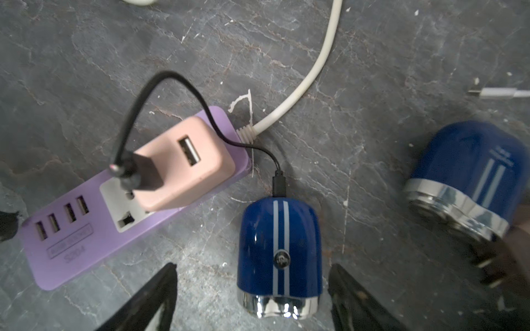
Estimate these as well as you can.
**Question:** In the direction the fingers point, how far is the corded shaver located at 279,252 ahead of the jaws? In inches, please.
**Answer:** 0.7 in

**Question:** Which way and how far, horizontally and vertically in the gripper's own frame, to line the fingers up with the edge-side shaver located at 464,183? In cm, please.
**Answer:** right 12.7 cm, then up 2.8 cm

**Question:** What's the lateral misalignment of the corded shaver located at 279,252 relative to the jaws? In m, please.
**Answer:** right 0.014 m

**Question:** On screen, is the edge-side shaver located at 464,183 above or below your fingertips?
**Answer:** above

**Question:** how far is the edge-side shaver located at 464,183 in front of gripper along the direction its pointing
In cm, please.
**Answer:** 3.5 cm

